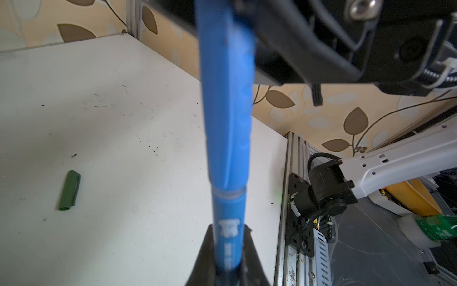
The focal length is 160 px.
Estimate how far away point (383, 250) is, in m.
0.455
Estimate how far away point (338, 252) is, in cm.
38.8
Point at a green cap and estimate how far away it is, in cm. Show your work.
Pixel: (69, 191)
Opposite edges: (65, 210), (74, 171)
Apparent size = sqrt((74 - 65)^2 + (210 - 171)^2) = 40 px
Physical size ≈ 5.8 cm
Distance from the camera = focal length * physical size / apparent size = 160 * 5.8 / 40 = 23.2 cm
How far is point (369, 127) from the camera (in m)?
0.550
